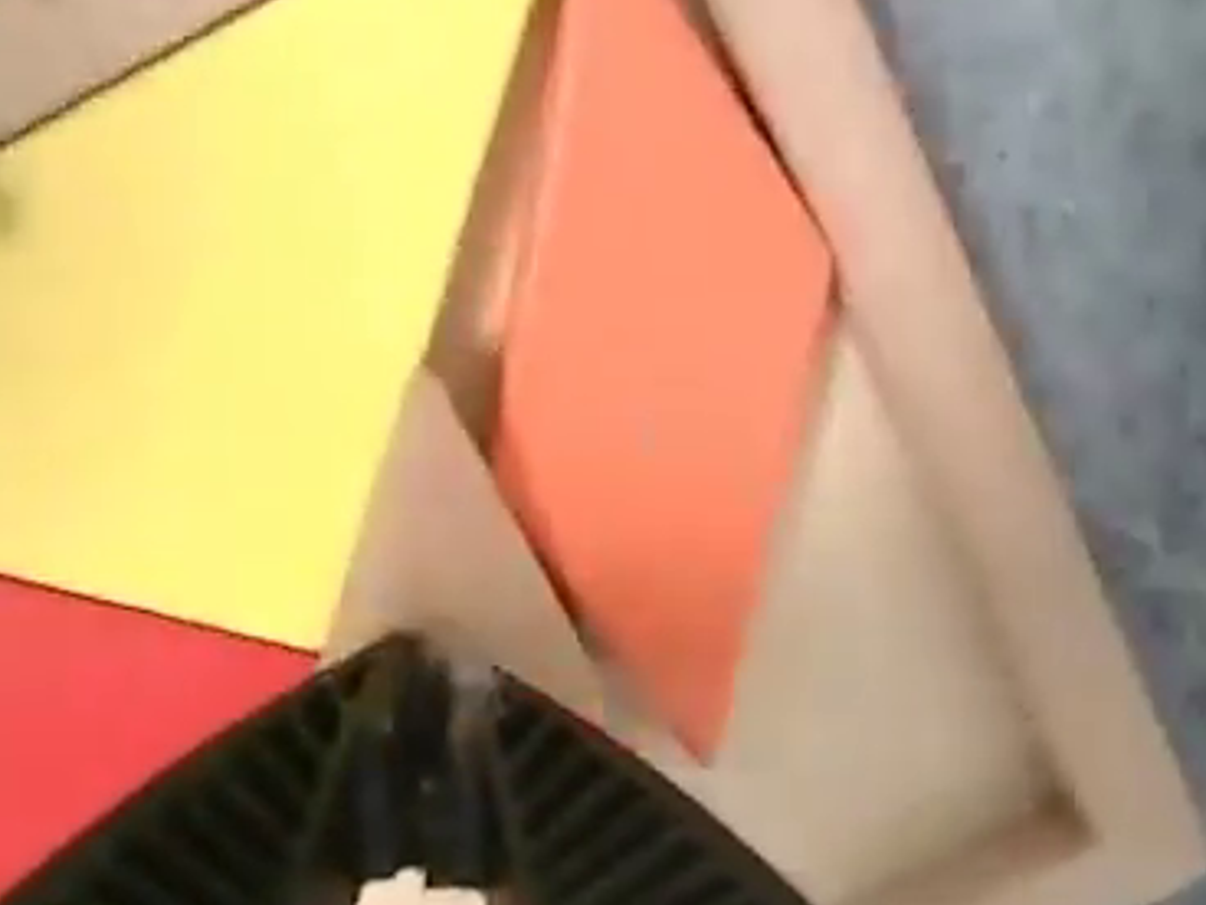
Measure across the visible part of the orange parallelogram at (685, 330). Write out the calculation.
True size ≈ 2.7 cm
Edge pixels: (507, 297), (822, 356)
Size in the image = √((822 - 507)² + (356 - 297)²) = 320 px
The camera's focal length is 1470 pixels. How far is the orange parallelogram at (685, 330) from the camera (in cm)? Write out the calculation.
Distance = focal length · true size / size in the image = 1470 · 2.7 / 320 = 12.4 cm
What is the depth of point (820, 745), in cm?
14.2
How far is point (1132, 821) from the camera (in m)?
0.141
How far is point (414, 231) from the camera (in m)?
0.118
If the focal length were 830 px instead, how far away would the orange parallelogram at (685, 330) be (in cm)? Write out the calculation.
Distance = focal length · true size / size in the image = 830 · 2.7 / 320 = 7.0 cm
